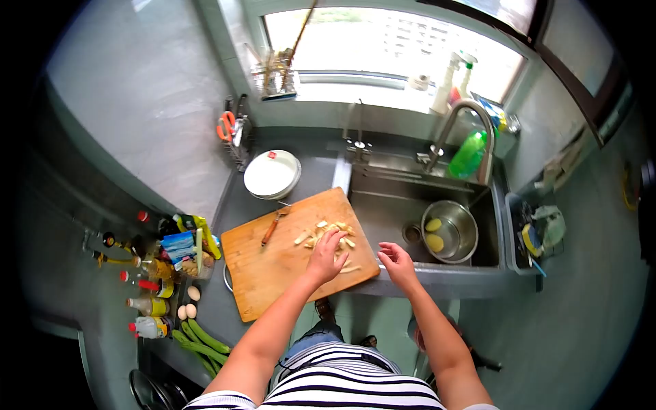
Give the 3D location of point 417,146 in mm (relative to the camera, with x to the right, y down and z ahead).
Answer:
(342, -274, 797)

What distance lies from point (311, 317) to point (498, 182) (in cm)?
136.4

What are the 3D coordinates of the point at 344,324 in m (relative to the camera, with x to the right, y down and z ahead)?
(0.060, 0.741, 1.254)

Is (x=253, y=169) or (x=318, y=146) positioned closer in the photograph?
(x=253, y=169)

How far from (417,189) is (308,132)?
0.858 meters

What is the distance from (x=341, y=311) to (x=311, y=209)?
0.892 meters

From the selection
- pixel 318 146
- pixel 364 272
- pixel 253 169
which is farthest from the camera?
pixel 318 146

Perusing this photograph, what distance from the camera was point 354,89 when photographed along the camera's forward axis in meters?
0.707

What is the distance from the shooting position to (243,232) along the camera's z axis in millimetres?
690

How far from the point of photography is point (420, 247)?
0.893m

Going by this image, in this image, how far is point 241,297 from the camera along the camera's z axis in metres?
0.608

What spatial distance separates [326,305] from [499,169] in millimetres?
1261

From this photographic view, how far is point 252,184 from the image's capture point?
69.9 centimetres

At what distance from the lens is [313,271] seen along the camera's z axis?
44.9 cm

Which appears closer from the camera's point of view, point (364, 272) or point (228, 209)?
point (364, 272)

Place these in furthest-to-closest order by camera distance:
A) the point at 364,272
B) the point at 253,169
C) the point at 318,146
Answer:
the point at 318,146
the point at 253,169
the point at 364,272

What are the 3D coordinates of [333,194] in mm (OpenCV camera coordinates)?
(-5, -62, 718)

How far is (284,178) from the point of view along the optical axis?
0.705 m

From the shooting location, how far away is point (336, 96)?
692 millimetres

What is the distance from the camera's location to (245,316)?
571mm

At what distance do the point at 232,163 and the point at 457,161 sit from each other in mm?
902

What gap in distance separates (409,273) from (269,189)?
511mm
